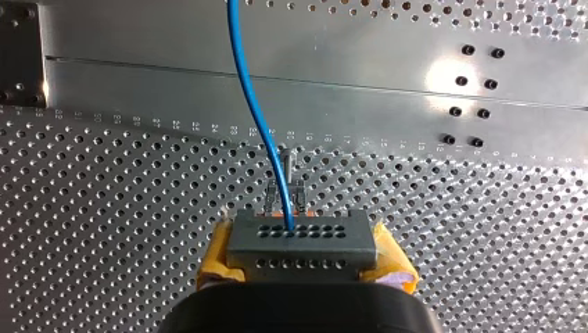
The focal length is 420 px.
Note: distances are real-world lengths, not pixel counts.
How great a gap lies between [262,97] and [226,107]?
39mm

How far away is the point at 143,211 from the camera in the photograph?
0.46 metres

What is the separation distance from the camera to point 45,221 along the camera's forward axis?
0.47 m

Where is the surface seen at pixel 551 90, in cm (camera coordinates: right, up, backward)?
(26.1, 8.9, -42.8)

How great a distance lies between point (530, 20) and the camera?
407 mm

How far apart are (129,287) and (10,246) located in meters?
0.14

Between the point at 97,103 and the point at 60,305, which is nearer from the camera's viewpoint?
the point at 97,103

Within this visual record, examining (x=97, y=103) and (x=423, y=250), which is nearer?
(x=97, y=103)

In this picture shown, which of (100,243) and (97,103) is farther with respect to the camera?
(100,243)

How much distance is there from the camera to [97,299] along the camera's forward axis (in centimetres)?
49.8

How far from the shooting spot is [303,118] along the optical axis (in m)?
0.43

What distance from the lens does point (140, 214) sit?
46.8 cm

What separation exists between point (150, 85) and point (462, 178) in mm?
343

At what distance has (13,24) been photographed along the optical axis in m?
0.40

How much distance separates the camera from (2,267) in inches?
18.97

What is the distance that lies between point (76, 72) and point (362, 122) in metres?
0.29

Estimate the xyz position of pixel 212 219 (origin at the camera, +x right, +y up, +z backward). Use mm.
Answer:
(-93, -47, -468)
